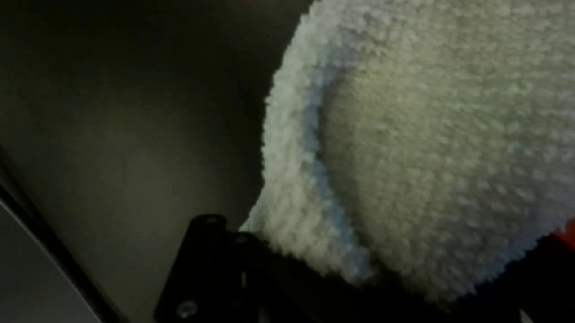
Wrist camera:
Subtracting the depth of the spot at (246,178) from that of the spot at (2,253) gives 1.6 inches.
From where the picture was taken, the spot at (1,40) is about 9.2 inches away.
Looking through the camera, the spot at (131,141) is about 9.7 inches away.
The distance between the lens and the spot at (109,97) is 9.4 inches.
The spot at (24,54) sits 9.2 inches from the camera.
